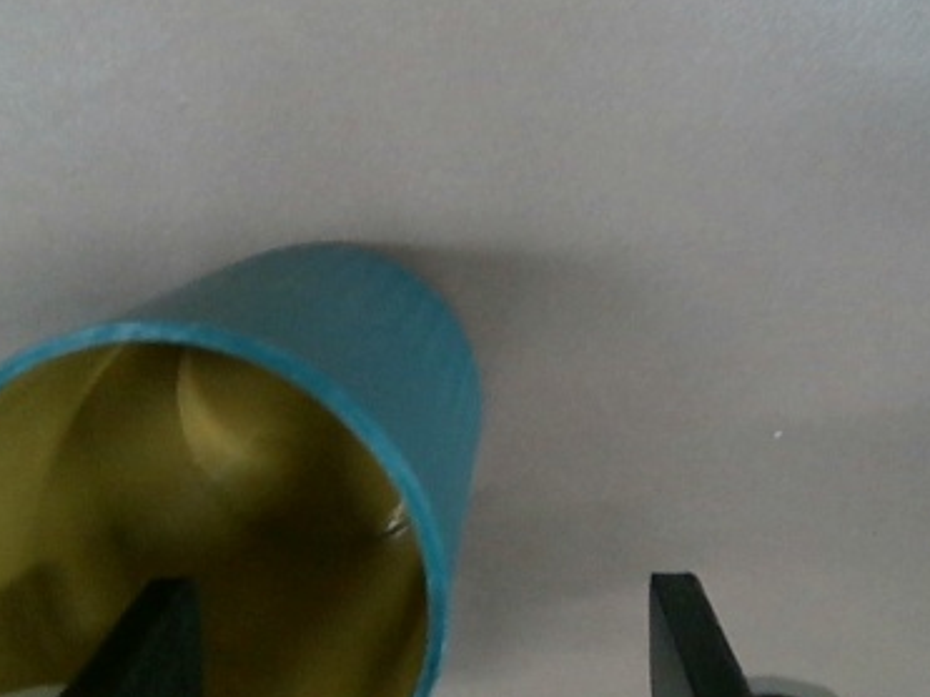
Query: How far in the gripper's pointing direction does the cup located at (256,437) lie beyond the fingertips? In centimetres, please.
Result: 6.4 centimetres.
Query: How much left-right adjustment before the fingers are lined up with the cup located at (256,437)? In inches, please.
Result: Left by 1.7 inches.
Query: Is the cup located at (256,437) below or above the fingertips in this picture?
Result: Above.
